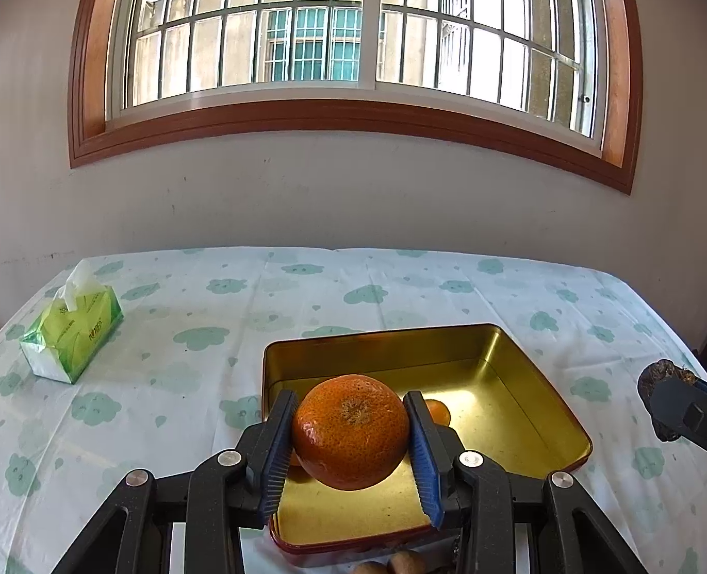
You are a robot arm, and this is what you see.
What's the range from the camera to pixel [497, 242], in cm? It's about 72.0 centimetres away.
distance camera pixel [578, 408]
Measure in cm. I'd estimate 26.2 centimetres.
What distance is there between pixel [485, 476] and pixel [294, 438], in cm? Roughly 6.2 centimetres.
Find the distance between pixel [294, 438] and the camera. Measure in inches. Roughly 3.8 inches from the viewpoint.
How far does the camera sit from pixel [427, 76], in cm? Close to 72.6 centimetres.
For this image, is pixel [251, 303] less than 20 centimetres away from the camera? no
